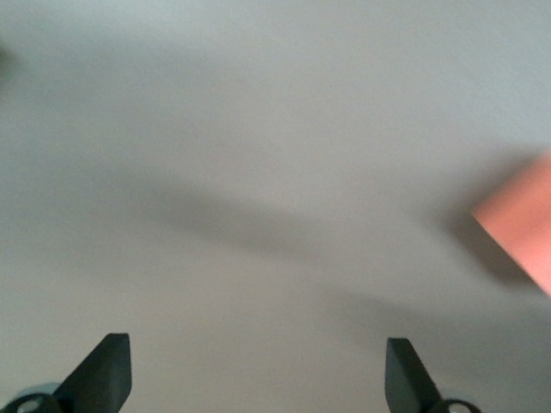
d(the spot at pixel (388, 109), the spot at pixel (20, 166)) (millimetres) ... 233
the spot at pixel (388, 109) depth (millimetres) ... 242
measured distance the spot at pixel (440, 375) to the spot at pixel (97, 116) (millimetres) ... 273
camera depth of the spot at pixel (20, 166) (millimetres) ... 281
Euclidean the spot at pixel (458, 89)–the spot at pixel (88, 317) (millimetres) ... 280
nearer of the spot at pixel (37, 175) and the spot at pixel (458, 89) ... spot at pixel (458, 89)
viewer distance to the spot at pixel (88, 317) (millimetres) ... 306
camera range to the spot at pixel (97, 116) (millimetres) ... 265
